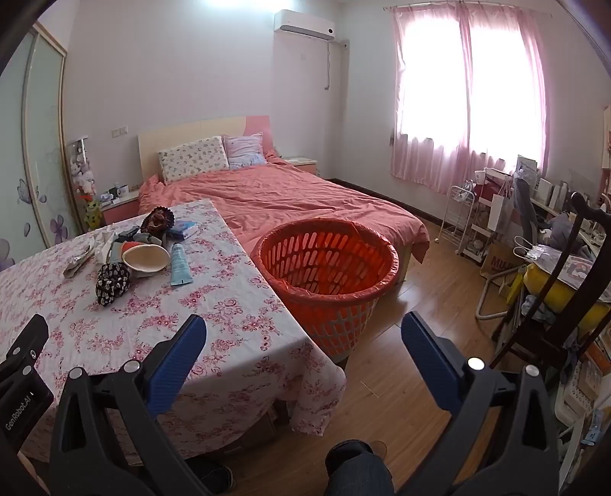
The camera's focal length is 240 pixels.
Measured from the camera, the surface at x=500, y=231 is 1.34 m away.
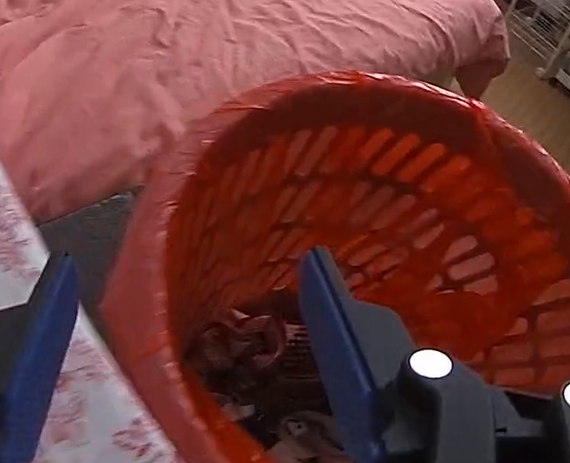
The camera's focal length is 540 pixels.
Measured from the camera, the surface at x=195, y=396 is 0.19 m away.
